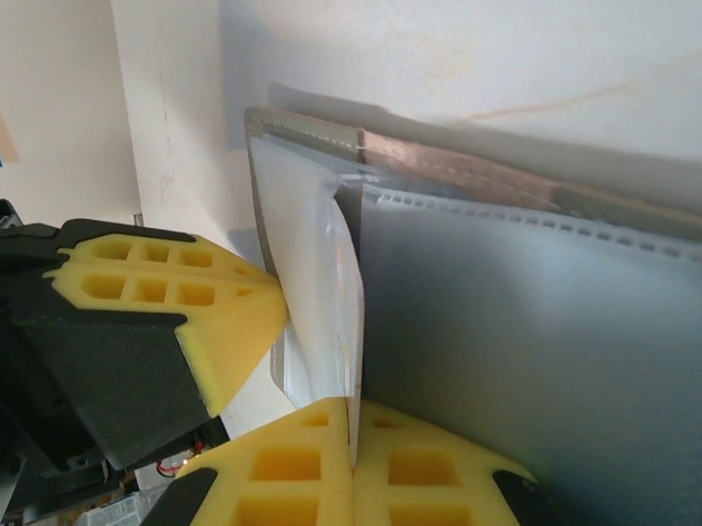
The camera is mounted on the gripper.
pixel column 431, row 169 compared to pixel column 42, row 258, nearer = pixel column 431, row 169
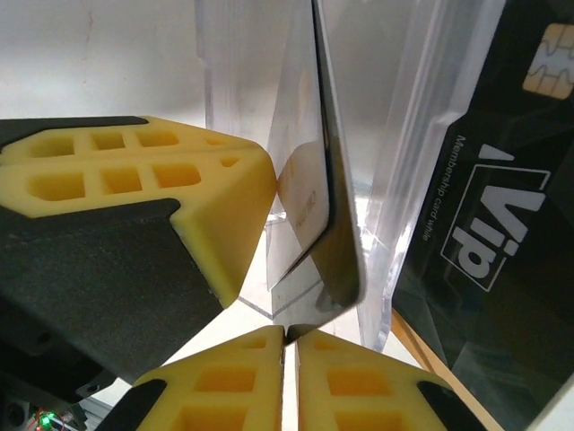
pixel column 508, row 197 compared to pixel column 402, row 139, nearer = pixel column 508, row 197
